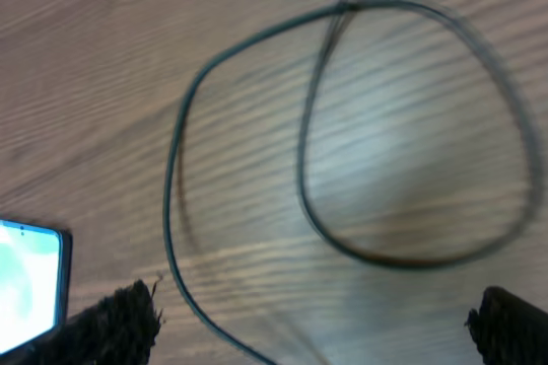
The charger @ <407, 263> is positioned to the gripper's right.
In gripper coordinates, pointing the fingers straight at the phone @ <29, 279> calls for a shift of 234 millimetres left and 109 millimetres down.
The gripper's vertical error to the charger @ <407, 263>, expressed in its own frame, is 70 millimetres down.
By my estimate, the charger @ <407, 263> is 219 millimetres from the camera.
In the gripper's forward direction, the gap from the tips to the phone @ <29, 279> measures 131 millimetres.
